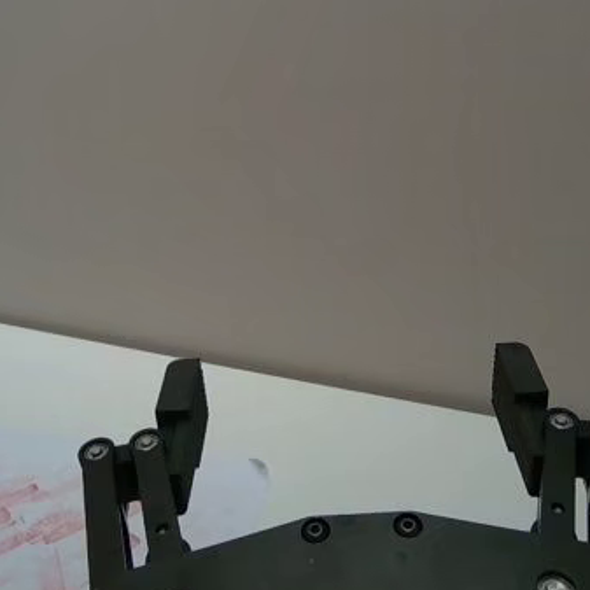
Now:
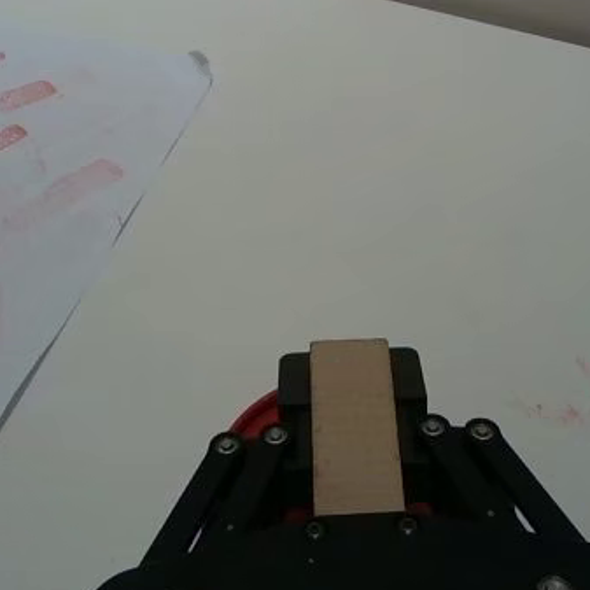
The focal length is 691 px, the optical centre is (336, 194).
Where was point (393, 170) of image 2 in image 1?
hidden
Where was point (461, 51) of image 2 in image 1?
[443, 438]
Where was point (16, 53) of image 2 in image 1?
hidden
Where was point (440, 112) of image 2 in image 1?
[436, 491]
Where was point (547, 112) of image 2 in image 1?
[511, 483]
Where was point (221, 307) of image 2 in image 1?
out of view
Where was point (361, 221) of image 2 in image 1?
hidden
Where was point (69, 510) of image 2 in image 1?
out of view
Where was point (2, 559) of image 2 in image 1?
out of view
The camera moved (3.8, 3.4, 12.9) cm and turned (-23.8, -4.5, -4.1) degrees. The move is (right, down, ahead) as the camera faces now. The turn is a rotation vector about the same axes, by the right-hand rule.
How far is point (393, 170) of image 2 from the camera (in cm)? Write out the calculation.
Match in image 1: hidden, so can't triangulate
Depth by eye ≈ 24.4 cm
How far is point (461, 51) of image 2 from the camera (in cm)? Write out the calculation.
Match in image 1: (443, 438)
Lens distortion: small
Without the rotation = (443, 438) rotated by (23.8, 4.5, 4.1) degrees = (485, 151)
Shift in y = 151 - 51 = 100 px
Pixels from centre = 151 - 194 = -43 px
Depth = (focal length · move down - pixels from centre · move ahead) / shift = (691 · 3.4 - (-43) · 12.9) / 100 = (2349.4 - (-554.7)) / 100 = 2904.1 / 100 = 29.0 cm
